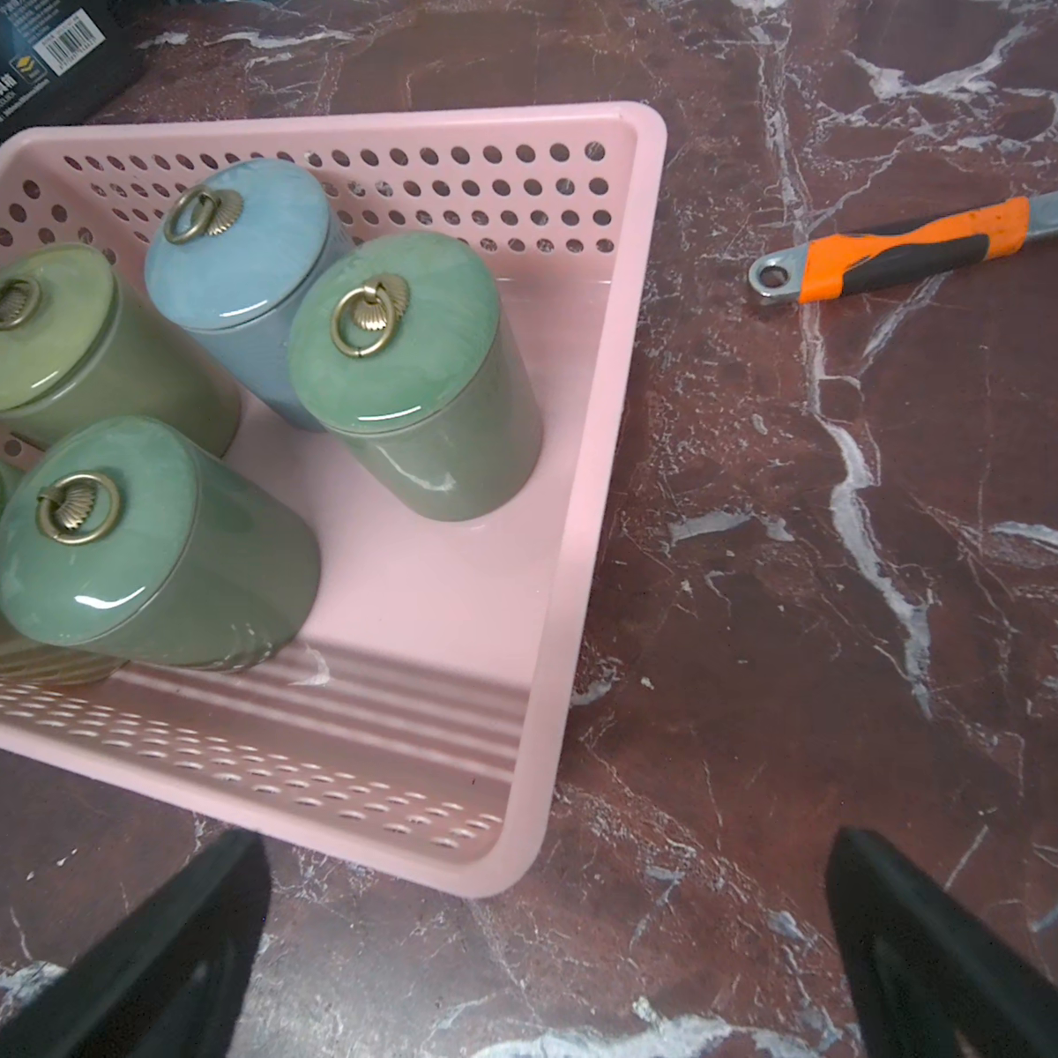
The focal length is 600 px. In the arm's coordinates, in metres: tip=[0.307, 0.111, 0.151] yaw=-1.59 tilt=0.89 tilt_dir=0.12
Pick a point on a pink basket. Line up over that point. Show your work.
Pink basket: pixel (577, 533)
Spot straight below the gripper: (611, 827)
Gap right in the picture ≈ 0.000 m
Gap up in the picture ≈ 0.075 m
Picture right, in the arm's axes = (cos(yaw), sin(yaw)) = (cos(-1.59), sin(-1.59)) = (-0.019, -1.000)
Picture up, in the arm's axes = (-sin(yaw), cos(yaw)) = (1.000, -0.019)
Move = gap right · picture right + gap up · picture up = 0.000 · (-0.019, -1.000) + 0.075 · (1.000, -0.019) = (0.075, -0.001) m
Target = tip + move = (0.307, 0.111) + (0.075, -0.001) = (0.382, 0.110) m
Distance to move = √(0.075² + (-0.001)²) = 0.075 m
Already lined up (within 0.02 m)? 0.075 ≥ 0.02, so no
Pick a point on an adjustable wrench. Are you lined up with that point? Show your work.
Adjustable wrench: pixel (904, 253)
Spot straight below the gripper: (611, 827)
Gap right in the picture ≈ 0.140 m
Gap up in the picture ≈ 0.215 m
Picture right, in the arm's axes = (cos(yaw), sin(yaw)) = (cos(-1.59), sin(-1.59)) = (-0.019, -1.000)
Picture up, in the arm's axes = (-sin(yaw), cos(yaw)) = (1.000, -0.019)
Move = gap right · picture right + gap up · picture up = 0.140 · (-0.019, -1.000) + 0.215 · (1.000, -0.019) = (0.212, -0.144) m
Target = tip + move = (0.307, 0.111) + (0.212, -0.144) = (0.519, -0.033) m
Distance to move = √(0.212² + (-0.144)²) = 0.256 m
Lined up (within 0.02 m)? 0.256 ≥ 0.02, so no
